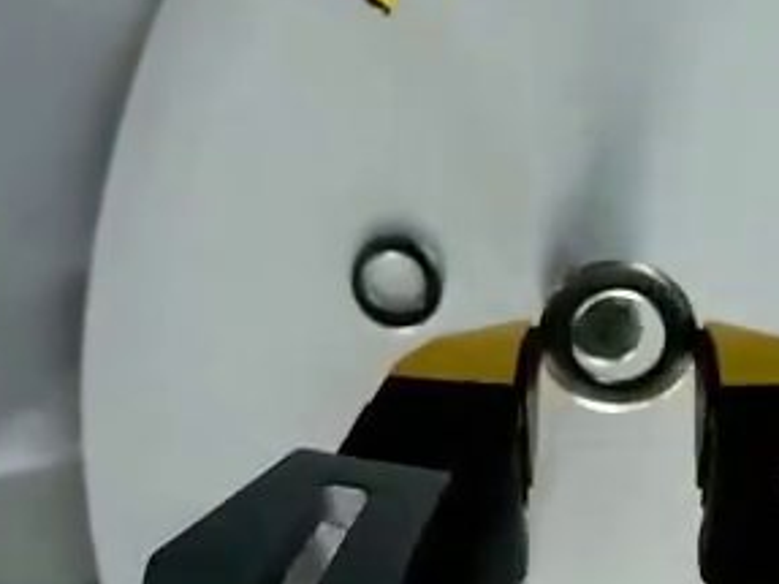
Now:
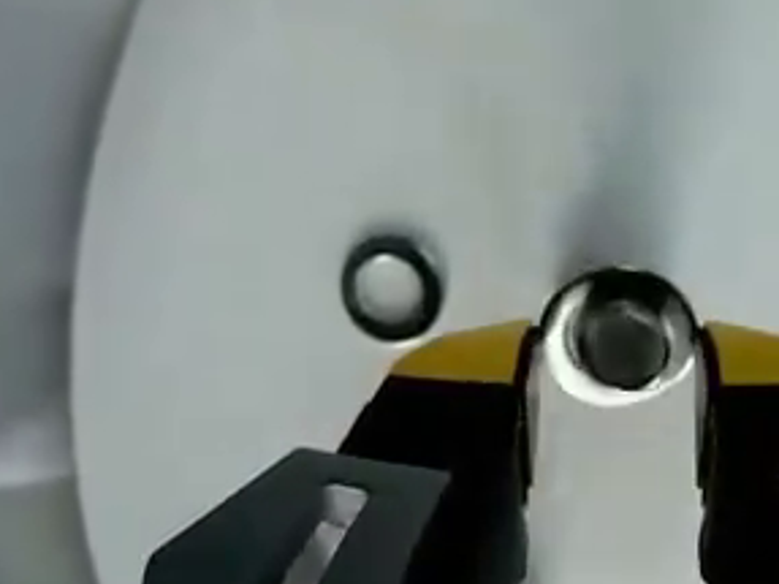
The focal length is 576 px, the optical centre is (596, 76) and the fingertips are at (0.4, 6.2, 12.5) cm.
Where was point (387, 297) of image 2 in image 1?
[392, 288]
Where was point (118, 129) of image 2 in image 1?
[135, 130]
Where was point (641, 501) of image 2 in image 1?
[639, 500]
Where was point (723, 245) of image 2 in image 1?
[705, 247]
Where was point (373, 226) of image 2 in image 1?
[378, 226]
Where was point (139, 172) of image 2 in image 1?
[155, 173]
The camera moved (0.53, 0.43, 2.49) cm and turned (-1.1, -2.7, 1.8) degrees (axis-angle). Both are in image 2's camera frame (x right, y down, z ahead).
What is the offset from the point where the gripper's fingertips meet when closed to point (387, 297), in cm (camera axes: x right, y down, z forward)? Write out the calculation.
In image 1: (392, 288)
Lens distortion: large, but it has little effect on this depth
Without the rotation = (392, 288) rotated by (1.1, 2.7, -1.8) degrees = (430, 278)
Parallax in x = 430 - 387 = 43 px
Pixels from centre = 430 - 596 = -166 px
Depth = (focal length * move right - pixels from centre * move ahead) / parallax = (576 * 0.53 - (-166) * 2.49) / 43 = (305.28 - (-413.34)) / 43 = 718.62 / 43 = 16.7 cm
Right of the camera ~ -6.7 cm
Down from the camera ~ 7.1 cm
Offset = (right, down, depth) - fingertips = (-6.7, 7.1, 16.7) - (0.4, 6.2, 12.5) = (-7.1, 0.9, 4.2) cm
Between the fingers? no
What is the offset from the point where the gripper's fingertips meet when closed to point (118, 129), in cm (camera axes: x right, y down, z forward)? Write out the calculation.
In image 1: (135, 130)
Lens distortion: too large to triangulate
Depth by eye ~ 18.1 cm
Right of the camera ~ -20.3 cm
Down from the camera ~ 2.2 cm
Offset = (right, down, depth) - fingertips = (-20.3, 2.2, 18.1) - (0.4, 6.2, 12.5) = (-20.7, -4.0, 5.6) cm
Between the fingers? no
